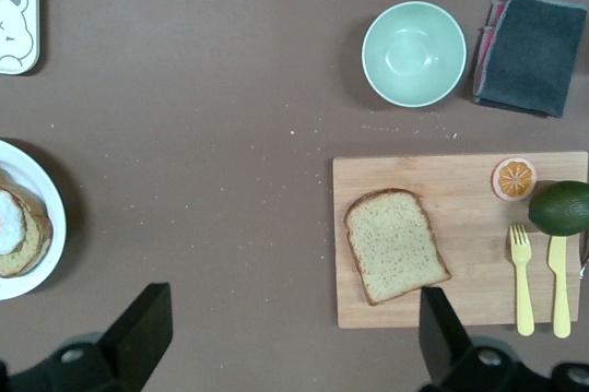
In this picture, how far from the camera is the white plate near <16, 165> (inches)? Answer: It's 21 in away.
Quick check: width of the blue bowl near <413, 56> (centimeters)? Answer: My estimate is 12 cm.
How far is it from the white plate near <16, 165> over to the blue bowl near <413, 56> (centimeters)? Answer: Somewhere around 53 cm.
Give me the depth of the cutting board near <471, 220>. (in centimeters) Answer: Estimated at 55 cm.
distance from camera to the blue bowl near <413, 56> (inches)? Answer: The depth is 21 in.
